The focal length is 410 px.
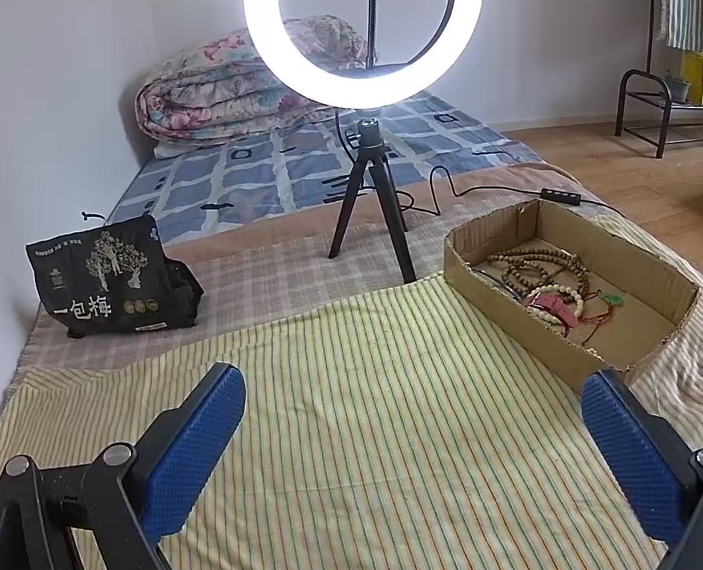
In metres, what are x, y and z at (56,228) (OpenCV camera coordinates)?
(-0.584, -0.094, 0.644)

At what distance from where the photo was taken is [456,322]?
0.429 meters

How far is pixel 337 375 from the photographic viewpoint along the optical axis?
39.9cm

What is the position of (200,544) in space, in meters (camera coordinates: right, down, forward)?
(-0.130, 0.212, 0.270)

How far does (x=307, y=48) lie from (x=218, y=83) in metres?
0.278

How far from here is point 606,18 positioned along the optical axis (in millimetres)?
1477

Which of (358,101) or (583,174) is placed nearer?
(358,101)

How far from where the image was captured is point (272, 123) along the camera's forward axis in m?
1.158

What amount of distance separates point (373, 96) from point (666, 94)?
172.6cm

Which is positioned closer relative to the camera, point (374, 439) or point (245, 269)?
point (374, 439)

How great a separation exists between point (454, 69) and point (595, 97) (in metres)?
0.875

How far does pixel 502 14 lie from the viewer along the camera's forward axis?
146.5 cm

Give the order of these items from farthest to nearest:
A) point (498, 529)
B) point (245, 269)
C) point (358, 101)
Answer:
point (245, 269)
point (358, 101)
point (498, 529)

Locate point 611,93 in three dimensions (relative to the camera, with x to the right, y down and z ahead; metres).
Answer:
(1.418, -1.057, 1.754)

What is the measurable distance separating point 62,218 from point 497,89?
5.996 ft

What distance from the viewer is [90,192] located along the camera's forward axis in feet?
2.621

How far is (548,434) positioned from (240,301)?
1.272ft

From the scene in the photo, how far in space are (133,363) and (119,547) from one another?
44.3cm

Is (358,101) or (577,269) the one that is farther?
(577,269)

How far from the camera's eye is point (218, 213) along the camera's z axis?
0.750m

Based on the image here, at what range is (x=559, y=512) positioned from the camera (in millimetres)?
249

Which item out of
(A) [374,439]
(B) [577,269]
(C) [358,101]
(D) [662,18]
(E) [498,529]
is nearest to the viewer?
(E) [498,529]

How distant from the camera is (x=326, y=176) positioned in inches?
32.94
